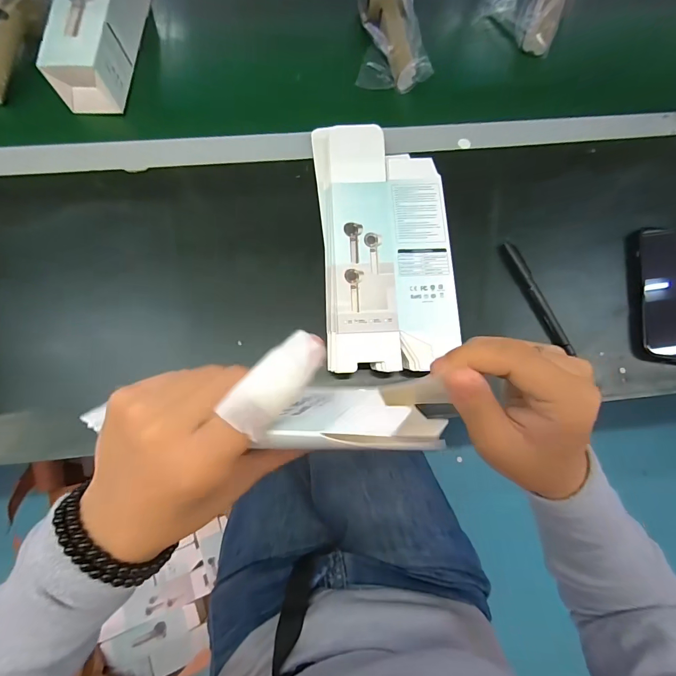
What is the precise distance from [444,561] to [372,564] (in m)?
0.082

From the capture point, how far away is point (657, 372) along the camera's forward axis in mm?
390

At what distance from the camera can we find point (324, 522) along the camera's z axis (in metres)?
0.448

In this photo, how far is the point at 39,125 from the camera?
17.74 inches

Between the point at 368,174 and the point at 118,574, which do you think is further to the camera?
the point at 368,174

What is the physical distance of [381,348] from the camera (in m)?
0.357

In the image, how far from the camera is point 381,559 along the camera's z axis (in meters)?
0.434

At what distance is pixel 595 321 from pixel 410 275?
0.216m

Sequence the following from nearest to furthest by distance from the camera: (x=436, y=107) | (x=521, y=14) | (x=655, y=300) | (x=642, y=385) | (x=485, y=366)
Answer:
(x=485, y=366) < (x=642, y=385) < (x=655, y=300) < (x=521, y=14) < (x=436, y=107)

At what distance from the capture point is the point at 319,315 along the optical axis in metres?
0.387

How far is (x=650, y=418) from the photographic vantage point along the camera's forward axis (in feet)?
4.594

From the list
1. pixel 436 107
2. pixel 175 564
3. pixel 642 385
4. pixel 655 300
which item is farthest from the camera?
pixel 175 564

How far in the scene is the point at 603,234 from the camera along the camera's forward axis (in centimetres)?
43.5

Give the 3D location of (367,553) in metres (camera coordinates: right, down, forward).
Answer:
(0.033, 0.247, 0.436)

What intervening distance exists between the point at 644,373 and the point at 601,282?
0.346 feet

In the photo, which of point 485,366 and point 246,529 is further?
point 246,529

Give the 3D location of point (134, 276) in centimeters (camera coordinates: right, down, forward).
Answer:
(-20.9, -6.3, 38.9)

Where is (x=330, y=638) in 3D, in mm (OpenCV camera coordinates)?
(-7, 277, 351)

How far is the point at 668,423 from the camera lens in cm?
135.6

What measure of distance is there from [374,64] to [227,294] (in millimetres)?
358

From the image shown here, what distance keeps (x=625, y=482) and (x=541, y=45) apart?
1.709 meters

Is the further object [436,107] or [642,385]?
[436,107]

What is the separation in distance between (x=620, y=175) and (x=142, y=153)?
541mm
